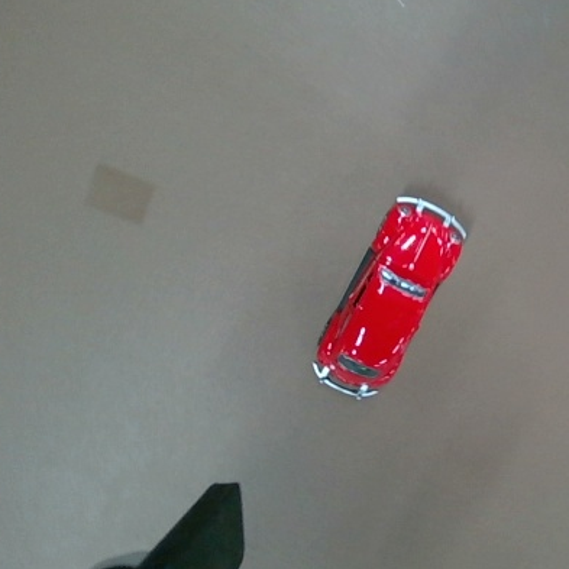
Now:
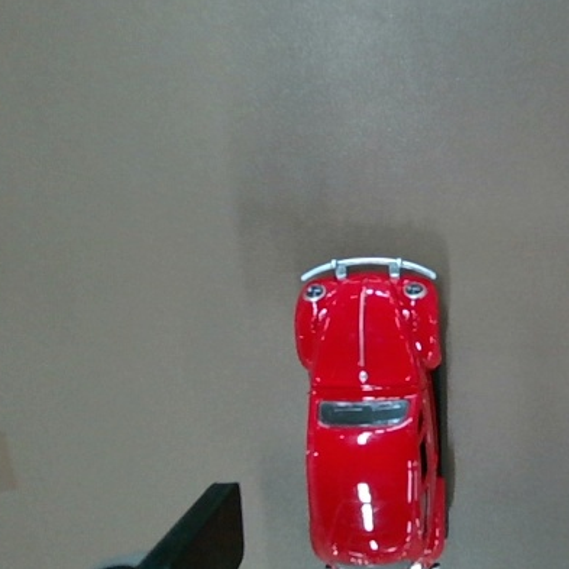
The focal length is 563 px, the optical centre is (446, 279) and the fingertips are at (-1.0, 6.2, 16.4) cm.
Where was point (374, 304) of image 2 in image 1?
[431, 236]
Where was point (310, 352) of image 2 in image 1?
[385, 241]
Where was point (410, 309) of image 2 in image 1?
[446, 247]
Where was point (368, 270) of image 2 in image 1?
[434, 214]
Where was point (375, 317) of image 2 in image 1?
[429, 244]
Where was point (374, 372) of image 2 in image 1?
[417, 269]
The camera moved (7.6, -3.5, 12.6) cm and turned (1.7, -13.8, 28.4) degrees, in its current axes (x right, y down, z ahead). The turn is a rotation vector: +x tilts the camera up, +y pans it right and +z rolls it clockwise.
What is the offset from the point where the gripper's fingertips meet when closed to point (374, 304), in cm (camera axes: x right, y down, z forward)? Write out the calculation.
Same point in image 1: (431, 236)
Lens distortion: small
With the camera's turn undone = (431, 236) rotated by (-1.7, 13.8, -28.4) degrees = (548, 231)
Shift in x = 548 − 374 = 174 px
Pixels from centre = 548 − 446 = 102 px
Depth = (focal length × move right − pixels from centre × move ahead) ÷ shift = (563 × 7.6 − 102 × 12.6) ÷ 174 = (4278.8 − 1285.2) ÷ 174 = 2993.6 ÷ 174 = 17.2 cm
Right of the camera = (x − centre x) × depth ÷ focal length = (374 − 446) × 17.2 ÷ 563 = -2.2 cm
Down from the camera = (y − centre y) × depth ÷ focal length = (304 − 279) × 17.2 ÷ 563 = 0.8 cm
From the fingertips = (right, down, depth) − fingertips = (-2.2, 0.8, 17.2) − (-1.0, 6.2, 16.4) = (-1.2, -5.4, 0.8) cm
Is that point where the fingertips would close? no
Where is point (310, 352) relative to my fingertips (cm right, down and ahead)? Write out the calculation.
Same point in image 1: (385, 241)
Lens distortion: small
With the camera's turn undone = (385, 241) rotated by (-1.7, 13.8, -28.4) degrees = (509, 258)
Shift in x = 509 − 310 = 199 px
Pixels from centre = 509 − 446 = 63 px
Depth = (focal length × move right − pixels from centre × move ahead) ÷ shift = (563 × 7.6 − 63 × 12.6) ÷ 199 = (4278.8 − 793.8) ÷ 199 = 3485 ÷ 199 = 17.5 cm
Right of the camera = (x − centre x) × depth ÷ focal length = (310 − 446) × 17.5 ÷ 563 = -4.2 cm
Down from the camera = (y − centre y) × depth ÷ focal length = (352 − 279) × 17.5 ÷ 563 = 2.3 cm
From the fingertips = (right, down, depth) − fingertips = (-4.2, 2.3, 17.5) − (-1.0, 6.2, 16.4) = (-3.2, -3.9, 1.1) cm
Is that point where the fingertips would close? no
